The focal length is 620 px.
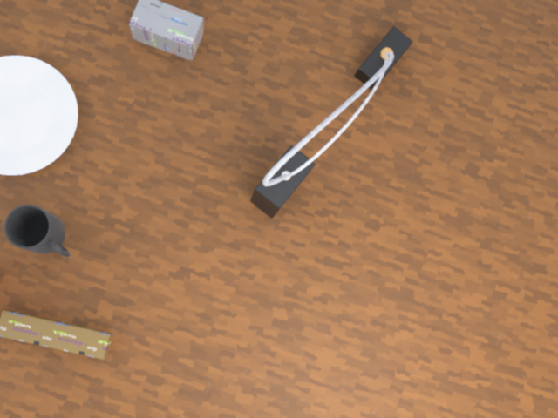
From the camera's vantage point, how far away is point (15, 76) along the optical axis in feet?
3.925

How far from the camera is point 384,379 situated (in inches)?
47.17

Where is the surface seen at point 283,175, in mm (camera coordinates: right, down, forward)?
(8, -58, 1076)

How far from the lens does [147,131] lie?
47.92 inches

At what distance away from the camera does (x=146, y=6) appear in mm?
1181

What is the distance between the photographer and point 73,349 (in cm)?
110.7

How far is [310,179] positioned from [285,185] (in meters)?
0.162

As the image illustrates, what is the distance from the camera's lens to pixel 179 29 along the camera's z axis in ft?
3.876

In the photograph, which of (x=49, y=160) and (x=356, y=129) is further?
(x=356, y=129)

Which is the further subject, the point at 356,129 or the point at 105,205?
the point at 356,129

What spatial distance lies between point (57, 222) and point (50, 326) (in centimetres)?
18.4

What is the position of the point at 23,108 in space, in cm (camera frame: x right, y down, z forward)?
(-48.8, -19.3, 119.3)

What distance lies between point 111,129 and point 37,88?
6.27 inches

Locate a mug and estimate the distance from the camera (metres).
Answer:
(33,230), 1.162 metres

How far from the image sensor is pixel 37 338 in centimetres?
110.3

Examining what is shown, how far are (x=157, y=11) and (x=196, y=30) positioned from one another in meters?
0.082

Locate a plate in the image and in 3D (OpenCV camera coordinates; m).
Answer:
(13, 115), at (-0.506, -0.179, 1.189)

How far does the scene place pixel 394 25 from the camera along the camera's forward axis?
1.309m
